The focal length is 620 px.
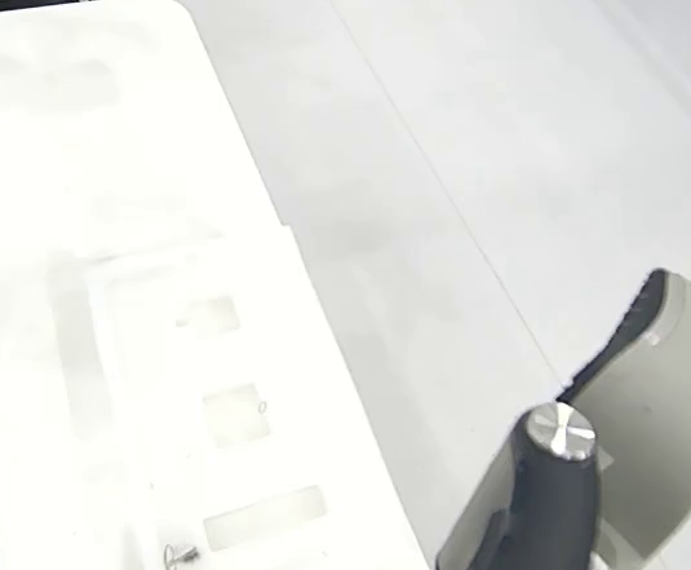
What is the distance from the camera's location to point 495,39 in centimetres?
187.7

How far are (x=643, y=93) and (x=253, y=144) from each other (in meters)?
1.225

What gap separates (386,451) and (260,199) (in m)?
0.705

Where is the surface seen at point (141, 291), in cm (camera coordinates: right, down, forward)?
(-18.3, 0.9, 52.2)

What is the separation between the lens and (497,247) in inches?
59.10

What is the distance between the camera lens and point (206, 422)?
49.4cm

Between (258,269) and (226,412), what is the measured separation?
5.34 inches

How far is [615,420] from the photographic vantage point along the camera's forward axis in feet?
0.284

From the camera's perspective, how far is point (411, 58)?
1739 millimetres

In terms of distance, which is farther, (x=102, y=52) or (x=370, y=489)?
(x=102, y=52)

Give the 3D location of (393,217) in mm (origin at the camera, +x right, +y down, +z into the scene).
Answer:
(94, -149, 1461)

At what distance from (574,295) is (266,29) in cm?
104.3

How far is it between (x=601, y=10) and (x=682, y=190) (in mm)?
722

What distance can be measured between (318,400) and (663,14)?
2212mm

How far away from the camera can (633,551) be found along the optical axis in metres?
0.083

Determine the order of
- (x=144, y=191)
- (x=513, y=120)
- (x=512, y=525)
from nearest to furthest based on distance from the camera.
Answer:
(x=512, y=525) → (x=144, y=191) → (x=513, y=120)

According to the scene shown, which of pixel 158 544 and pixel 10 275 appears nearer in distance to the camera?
pixel 158 544

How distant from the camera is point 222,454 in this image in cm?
48.8

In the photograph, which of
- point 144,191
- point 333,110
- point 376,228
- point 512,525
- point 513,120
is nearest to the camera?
point 512,525

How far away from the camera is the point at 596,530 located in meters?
0.080

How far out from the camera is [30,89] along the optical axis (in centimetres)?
62.9

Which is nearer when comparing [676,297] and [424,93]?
[676,297]

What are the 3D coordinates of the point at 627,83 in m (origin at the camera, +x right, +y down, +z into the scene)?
(0.826, -0.596, 1.934)
